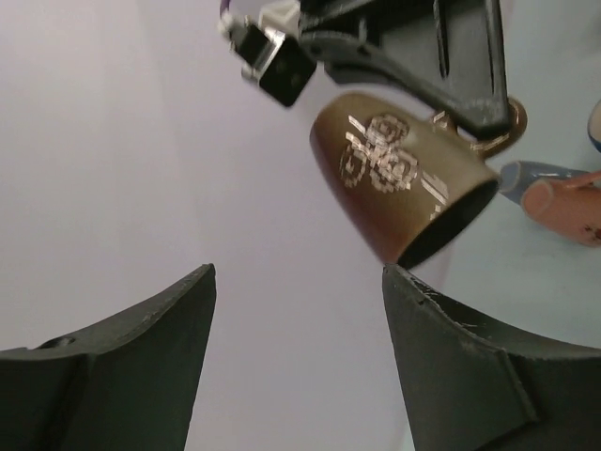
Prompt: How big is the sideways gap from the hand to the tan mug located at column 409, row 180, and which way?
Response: right: 48 mm

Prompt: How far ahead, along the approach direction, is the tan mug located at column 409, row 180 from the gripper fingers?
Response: 35 mm

